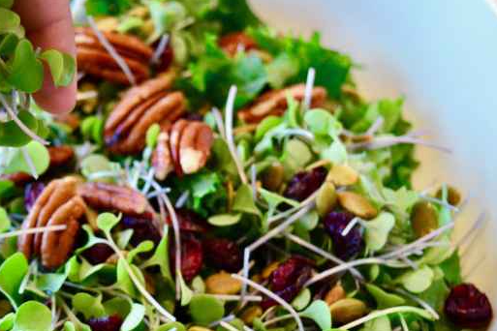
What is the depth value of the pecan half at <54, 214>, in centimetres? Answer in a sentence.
The range from the camera to the pecan half at <54, 214> is 38.2 cm.
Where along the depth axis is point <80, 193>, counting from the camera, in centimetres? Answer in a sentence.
Seen from the camera, point <80, 193> lies at a depth of 39.2 cm.
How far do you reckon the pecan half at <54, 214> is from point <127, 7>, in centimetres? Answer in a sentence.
The distance of the pecan half at <54, 214> from point <127, 7> is about 11.4 cm.
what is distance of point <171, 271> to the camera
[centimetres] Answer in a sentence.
From where the picture was taken, point <171, 271> is about 38.5 cm away.
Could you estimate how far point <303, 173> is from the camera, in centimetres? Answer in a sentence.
The estimated depth of point <303, 173> from the camera is 40.0 cm.
